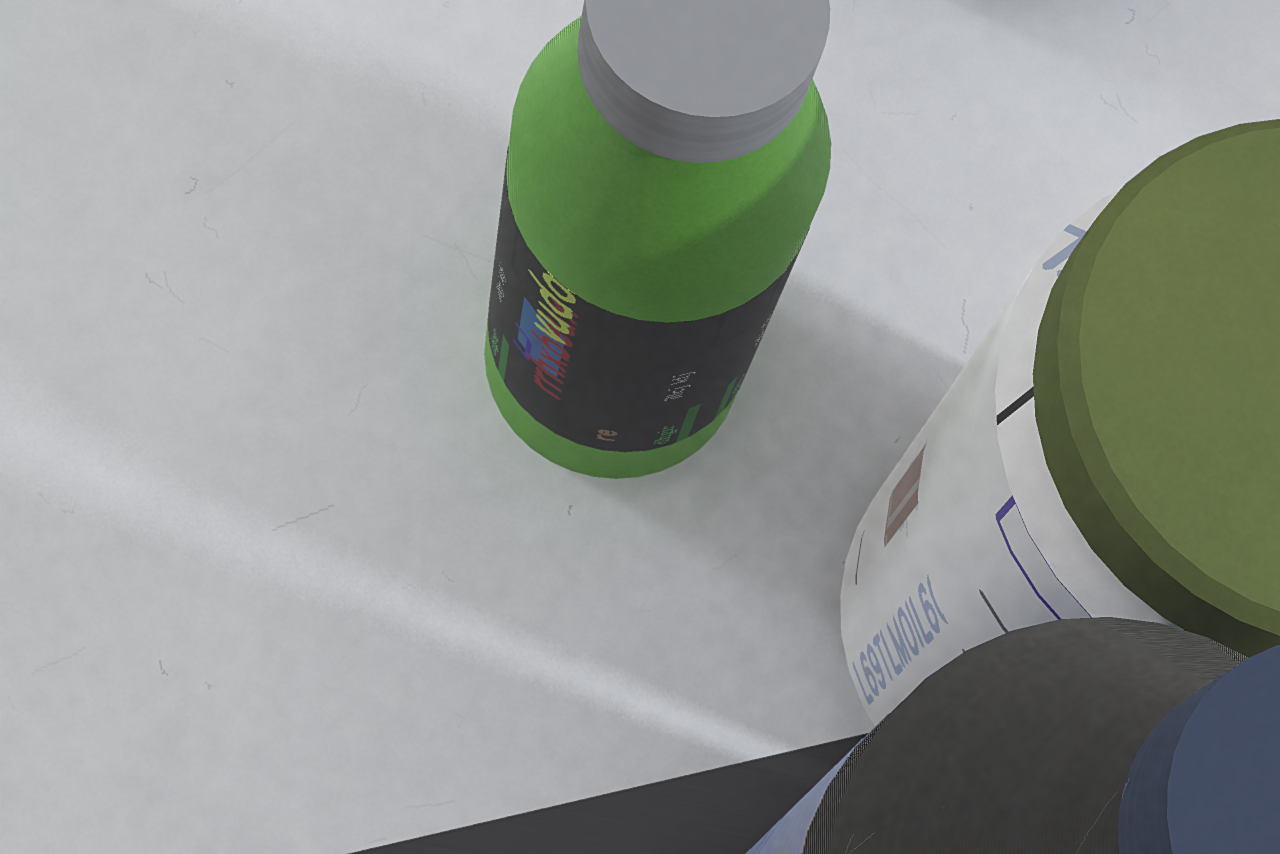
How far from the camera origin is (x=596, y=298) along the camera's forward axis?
0.324 meters

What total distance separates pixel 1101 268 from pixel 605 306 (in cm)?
7.7

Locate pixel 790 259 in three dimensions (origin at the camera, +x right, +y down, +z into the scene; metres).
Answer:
(0.021, -0.023, 0.328)

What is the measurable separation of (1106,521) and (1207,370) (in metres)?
0.021

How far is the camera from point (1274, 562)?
266 mm

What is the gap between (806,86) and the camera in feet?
0.951

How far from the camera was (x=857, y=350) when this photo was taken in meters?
0.409

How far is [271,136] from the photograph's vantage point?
1.345 ft

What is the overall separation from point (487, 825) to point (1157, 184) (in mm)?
159

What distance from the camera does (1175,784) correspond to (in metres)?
0.186

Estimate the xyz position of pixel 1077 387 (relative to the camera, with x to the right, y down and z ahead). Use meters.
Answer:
(0.050, -0.005, 0.270)

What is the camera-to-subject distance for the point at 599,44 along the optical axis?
28.3cm

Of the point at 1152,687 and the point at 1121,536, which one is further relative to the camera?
the point at 1121,536

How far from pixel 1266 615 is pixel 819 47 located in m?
0.086

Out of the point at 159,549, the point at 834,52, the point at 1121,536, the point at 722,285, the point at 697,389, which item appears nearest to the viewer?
the point at 1121,536

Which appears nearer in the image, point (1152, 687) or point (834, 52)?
point (1152, 687)

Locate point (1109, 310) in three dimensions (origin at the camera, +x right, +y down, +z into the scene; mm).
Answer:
(54, -14, 273)

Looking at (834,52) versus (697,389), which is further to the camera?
(834,52)

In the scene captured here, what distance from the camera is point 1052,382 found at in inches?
10.83

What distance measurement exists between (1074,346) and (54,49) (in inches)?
8.41

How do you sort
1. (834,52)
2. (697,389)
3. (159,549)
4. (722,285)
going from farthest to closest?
(834,52)
(159,549)
(697,389)
(722,285)

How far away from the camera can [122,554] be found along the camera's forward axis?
384 millimetres
